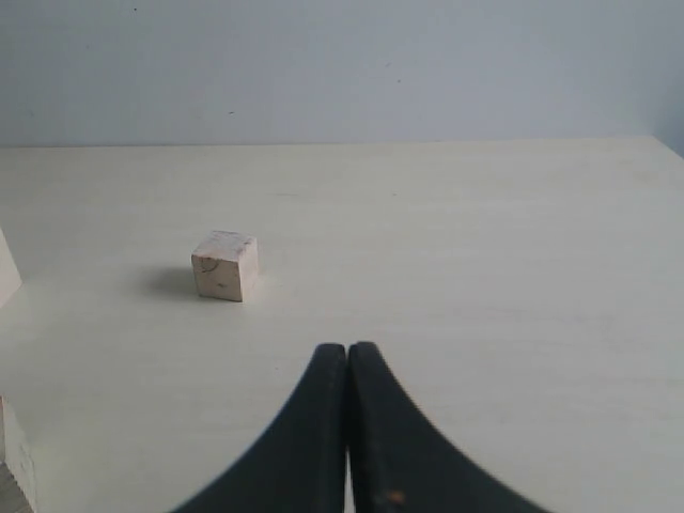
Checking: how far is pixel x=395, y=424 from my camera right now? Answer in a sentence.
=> The camera sees pixel x=395, y=424 at a depth of 82 millimeters.
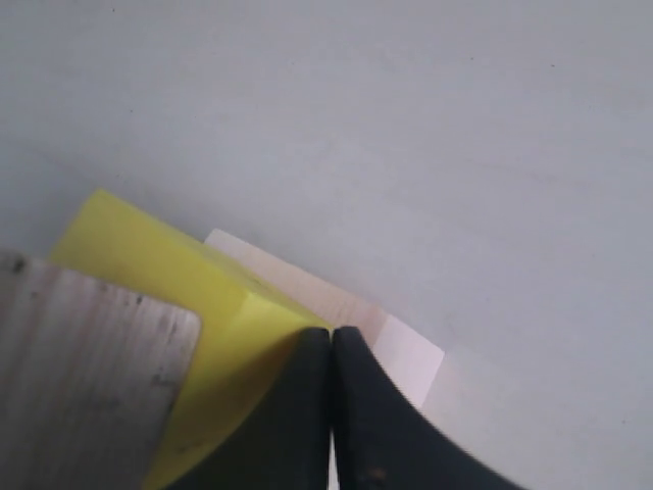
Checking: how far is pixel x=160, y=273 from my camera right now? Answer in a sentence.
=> The camera sees pixel x=160, y=273 at a depth of 111 millimeters.
